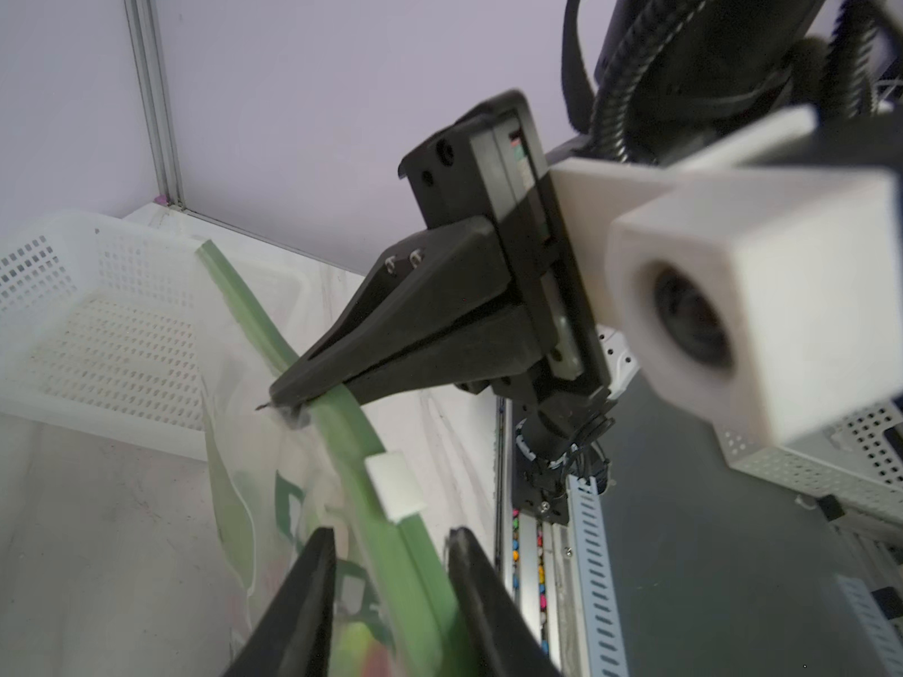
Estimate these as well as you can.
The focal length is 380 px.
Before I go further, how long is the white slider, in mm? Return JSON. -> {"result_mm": 15}
